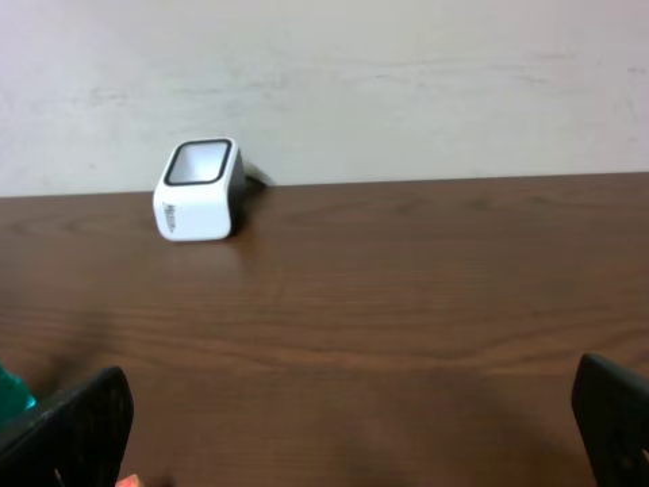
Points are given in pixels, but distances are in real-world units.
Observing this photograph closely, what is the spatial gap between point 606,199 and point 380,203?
25.8cm

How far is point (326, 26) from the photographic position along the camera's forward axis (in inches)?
20.23

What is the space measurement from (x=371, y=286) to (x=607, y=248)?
228 mm

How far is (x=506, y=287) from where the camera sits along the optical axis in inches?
14.61

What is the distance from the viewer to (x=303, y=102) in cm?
56.3

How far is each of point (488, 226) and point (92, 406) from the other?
43.9 cm

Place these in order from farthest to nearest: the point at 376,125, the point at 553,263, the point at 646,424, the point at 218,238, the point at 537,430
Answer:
the point at 376,125, the point at 218,238, the point at 553,263, the point at 537,430, the point at 646,424

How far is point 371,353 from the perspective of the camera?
1.070ft

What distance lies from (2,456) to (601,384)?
102 millimetres

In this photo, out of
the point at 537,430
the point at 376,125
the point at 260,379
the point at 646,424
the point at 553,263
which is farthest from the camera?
the point at 376,125

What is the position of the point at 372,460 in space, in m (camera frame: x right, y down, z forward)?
(0.028, 0.126, 0.253)

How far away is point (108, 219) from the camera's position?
0.593 metres

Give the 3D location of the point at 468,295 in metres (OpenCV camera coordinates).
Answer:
(0.123, 0.044, 0.369)

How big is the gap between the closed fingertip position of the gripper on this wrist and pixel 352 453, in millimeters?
188

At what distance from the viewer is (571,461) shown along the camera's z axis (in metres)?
0.236

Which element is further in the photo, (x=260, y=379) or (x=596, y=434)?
(x=260, y=379)

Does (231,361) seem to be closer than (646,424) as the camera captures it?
No

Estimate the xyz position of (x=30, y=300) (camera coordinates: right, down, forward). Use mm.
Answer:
(-292, 57, 445)

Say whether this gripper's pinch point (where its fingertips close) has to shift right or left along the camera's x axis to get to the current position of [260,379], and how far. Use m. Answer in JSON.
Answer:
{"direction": "left", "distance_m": 0.050}

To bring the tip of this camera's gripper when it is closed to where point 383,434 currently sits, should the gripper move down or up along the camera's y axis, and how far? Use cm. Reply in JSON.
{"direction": "down", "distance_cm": 8.3}

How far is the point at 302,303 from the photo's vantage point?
0.388 meters

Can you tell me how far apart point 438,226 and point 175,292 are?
0.280m

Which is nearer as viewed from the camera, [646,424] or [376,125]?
[646,424]

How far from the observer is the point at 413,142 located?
0.565 m

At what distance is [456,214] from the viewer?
493 mm

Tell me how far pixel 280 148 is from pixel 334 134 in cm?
7.7

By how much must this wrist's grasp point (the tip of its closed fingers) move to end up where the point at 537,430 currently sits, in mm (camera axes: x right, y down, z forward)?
(123, 77, 160)
